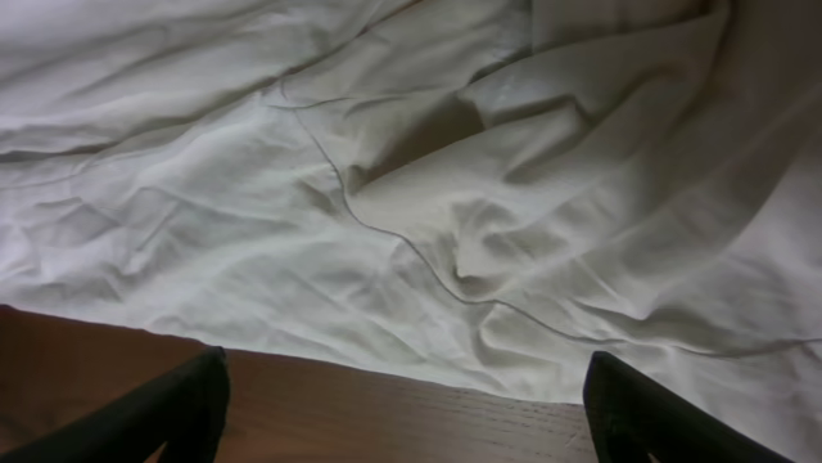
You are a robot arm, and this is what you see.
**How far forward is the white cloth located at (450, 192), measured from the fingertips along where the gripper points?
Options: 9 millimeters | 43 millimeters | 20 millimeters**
43 millimeters

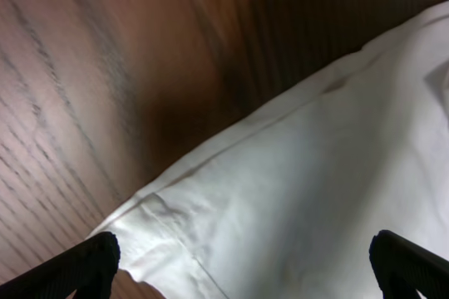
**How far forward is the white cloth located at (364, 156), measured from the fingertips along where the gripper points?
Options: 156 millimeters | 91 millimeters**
91 millimeters

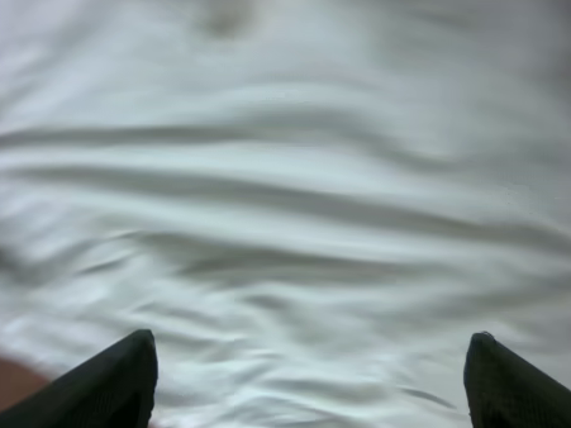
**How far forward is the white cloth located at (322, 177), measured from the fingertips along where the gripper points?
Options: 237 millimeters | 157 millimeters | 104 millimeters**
104 millimeters

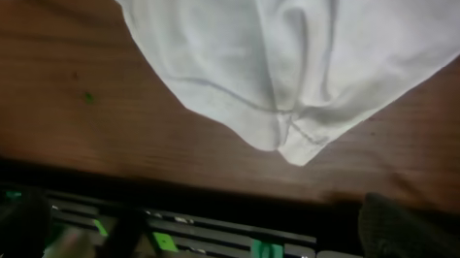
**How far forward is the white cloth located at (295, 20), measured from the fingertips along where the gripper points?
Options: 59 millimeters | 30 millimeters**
59 millimeters

